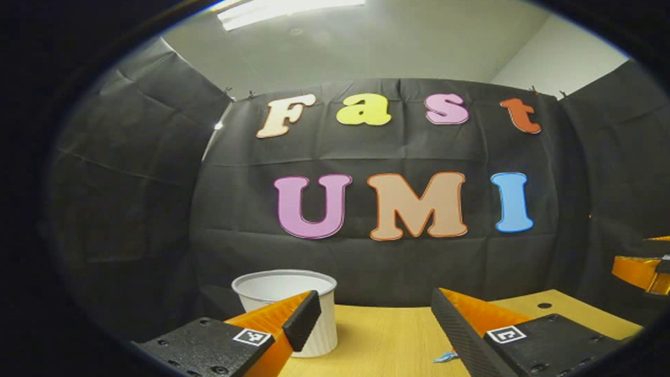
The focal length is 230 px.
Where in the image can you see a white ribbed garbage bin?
(326, 327)

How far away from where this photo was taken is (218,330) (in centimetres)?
6.6

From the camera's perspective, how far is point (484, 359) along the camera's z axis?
0.131 ft

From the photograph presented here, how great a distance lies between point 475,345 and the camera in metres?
0.051

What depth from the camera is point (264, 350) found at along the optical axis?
60mm

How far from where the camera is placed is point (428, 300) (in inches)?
21.32

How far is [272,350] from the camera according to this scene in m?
0.066

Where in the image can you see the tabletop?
(376, 348)

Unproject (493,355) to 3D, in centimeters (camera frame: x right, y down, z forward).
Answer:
(4.9, 6.3, 3.8)

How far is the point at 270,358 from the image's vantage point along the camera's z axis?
0.061 meters

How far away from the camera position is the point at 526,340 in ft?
0.118

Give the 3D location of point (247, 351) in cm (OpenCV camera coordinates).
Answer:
(-3.5, 6.2, 5.3)
